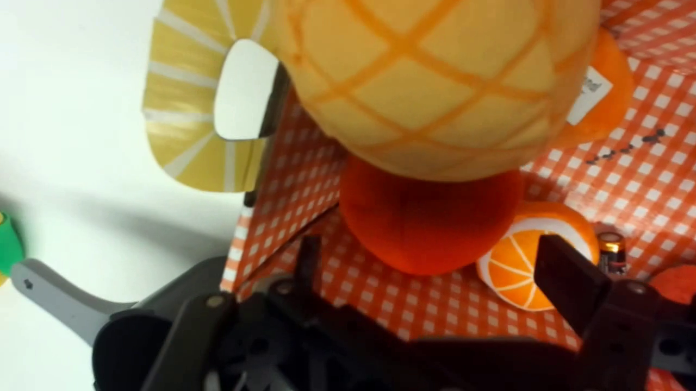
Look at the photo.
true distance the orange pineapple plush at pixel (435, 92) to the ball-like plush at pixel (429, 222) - 0.088 m
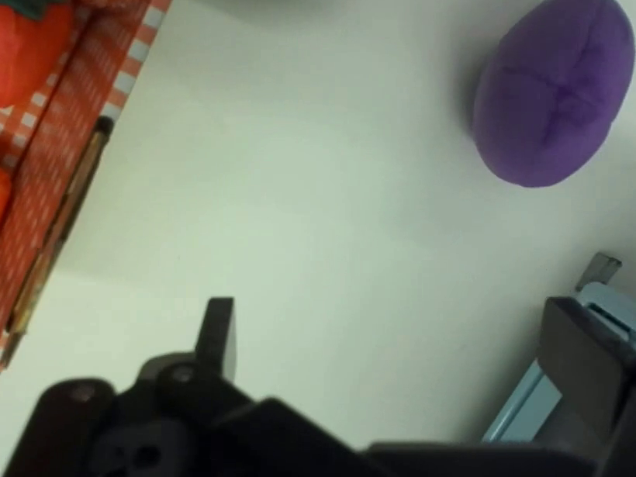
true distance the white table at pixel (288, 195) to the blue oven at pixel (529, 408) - 0.194 m
